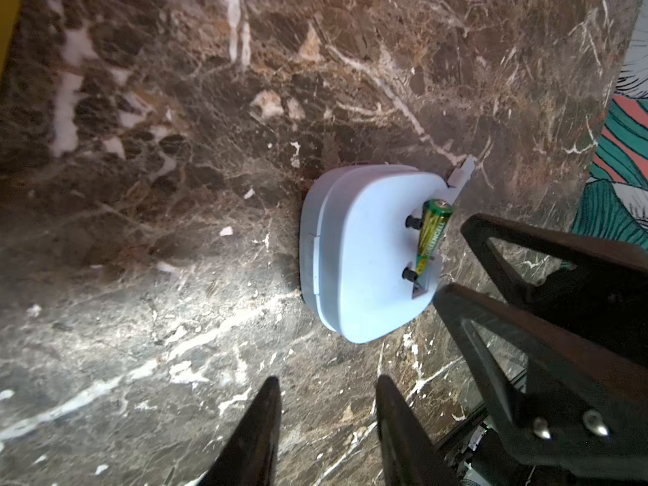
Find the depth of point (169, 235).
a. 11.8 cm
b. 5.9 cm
a
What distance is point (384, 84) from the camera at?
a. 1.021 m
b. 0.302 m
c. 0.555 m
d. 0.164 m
d
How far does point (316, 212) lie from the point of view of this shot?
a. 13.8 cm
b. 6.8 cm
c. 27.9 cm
a
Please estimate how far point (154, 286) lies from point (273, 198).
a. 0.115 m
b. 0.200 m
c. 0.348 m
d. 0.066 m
d
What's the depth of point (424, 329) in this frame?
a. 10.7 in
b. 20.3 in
a
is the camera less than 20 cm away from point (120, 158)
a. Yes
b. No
a
